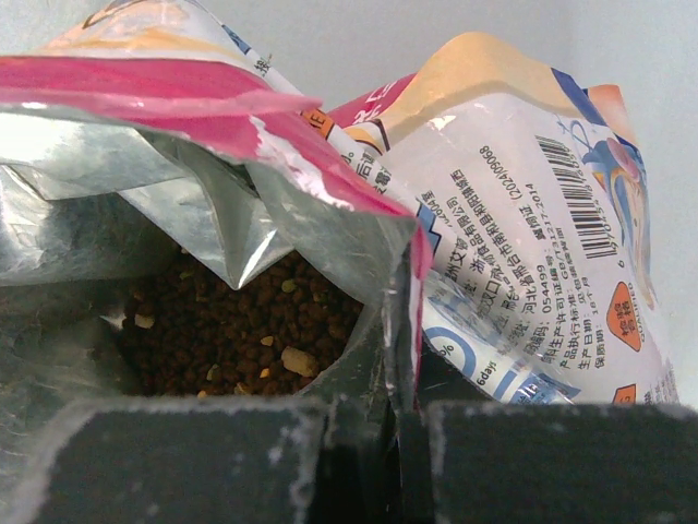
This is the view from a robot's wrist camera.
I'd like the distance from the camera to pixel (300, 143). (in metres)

0.091 metres

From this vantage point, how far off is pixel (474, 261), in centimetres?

12.5 centimetres

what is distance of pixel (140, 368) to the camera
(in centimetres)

27.3 centimetres

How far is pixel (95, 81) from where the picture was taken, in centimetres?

8.5 centimetres

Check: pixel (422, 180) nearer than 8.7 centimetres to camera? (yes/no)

No

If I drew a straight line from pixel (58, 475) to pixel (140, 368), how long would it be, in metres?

0.262 metres

